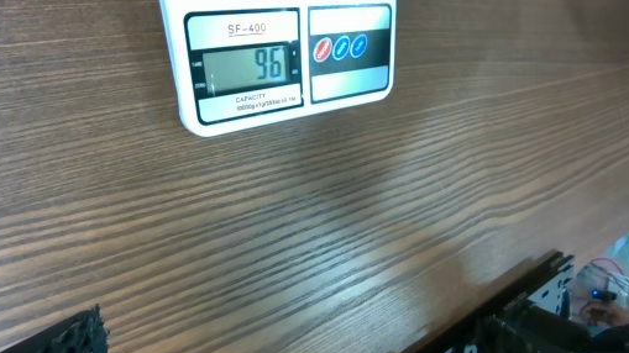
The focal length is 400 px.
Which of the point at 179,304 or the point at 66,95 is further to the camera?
the point at 179,304

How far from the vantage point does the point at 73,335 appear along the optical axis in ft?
0.258

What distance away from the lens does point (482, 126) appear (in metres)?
0.382

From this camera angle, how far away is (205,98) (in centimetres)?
20.6

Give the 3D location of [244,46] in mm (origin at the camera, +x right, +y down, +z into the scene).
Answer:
(-37, -68, 211)

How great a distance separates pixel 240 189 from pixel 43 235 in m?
0.105

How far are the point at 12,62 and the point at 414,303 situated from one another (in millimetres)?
339

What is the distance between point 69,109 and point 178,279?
108mm

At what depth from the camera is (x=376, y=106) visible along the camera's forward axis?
29.9cm

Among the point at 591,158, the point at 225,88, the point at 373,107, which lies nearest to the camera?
the point at 225,88

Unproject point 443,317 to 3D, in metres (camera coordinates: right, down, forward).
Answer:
(0.128, 0.141, 0.397)

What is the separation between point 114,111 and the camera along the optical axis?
0.197 m

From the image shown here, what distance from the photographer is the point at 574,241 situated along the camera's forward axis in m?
0.550

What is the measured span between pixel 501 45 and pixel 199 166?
0.304 meters

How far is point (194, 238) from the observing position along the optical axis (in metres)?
0.232

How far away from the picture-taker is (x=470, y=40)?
351 millimetres

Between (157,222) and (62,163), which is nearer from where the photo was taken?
(62,163)

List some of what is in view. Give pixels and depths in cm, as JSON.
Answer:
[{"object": "scale", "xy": [274, 62], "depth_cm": 22.5}]
